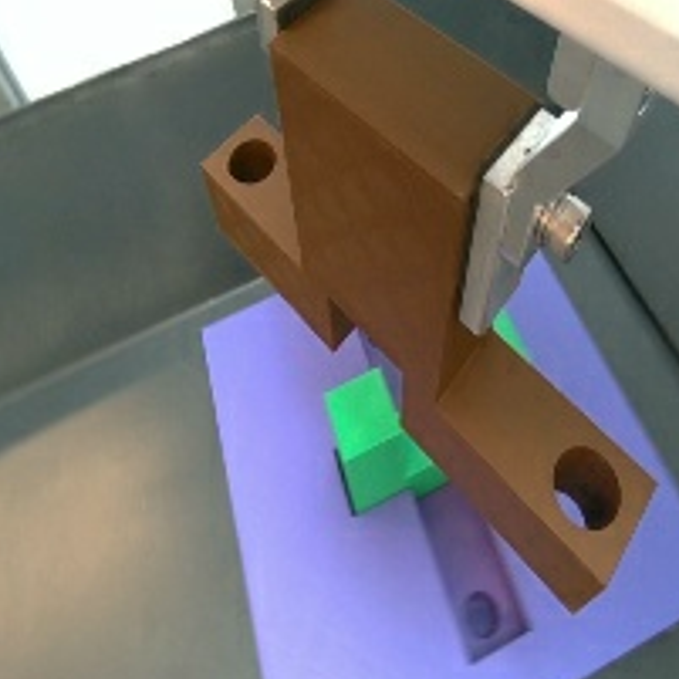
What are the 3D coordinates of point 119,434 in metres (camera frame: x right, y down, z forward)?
(-0.162, 0.053, 0.398)

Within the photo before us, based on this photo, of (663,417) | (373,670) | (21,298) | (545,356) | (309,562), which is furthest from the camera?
(21,298)

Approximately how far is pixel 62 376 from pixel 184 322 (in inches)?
3.94

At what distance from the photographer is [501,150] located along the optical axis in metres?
0.110

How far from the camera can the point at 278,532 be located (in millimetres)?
298

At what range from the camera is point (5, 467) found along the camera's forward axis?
399mm

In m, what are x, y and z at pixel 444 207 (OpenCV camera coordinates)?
(0.022, -0.021, 0.109)

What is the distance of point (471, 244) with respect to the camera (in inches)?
4.62

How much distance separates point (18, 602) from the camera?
1.165 ft

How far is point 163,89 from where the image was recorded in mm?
351

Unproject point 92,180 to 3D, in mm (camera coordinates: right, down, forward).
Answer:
(-168, -82, 364)

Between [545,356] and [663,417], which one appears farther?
[663,417]

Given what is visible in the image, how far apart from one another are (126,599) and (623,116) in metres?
0.355

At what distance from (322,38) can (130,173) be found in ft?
0.931

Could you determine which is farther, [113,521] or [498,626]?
[113,521]

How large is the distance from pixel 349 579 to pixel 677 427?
9.30 inches

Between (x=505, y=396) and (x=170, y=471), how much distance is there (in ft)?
0.924

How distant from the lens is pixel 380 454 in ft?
0.852

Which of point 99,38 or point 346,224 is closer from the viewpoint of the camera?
point 346,224

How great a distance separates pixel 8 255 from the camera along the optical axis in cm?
37.1

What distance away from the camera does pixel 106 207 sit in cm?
37.6

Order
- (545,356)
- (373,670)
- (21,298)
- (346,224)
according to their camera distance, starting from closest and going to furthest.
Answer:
(346,224), (373,670), (545,356), (21,298)

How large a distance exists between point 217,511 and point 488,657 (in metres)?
0.190
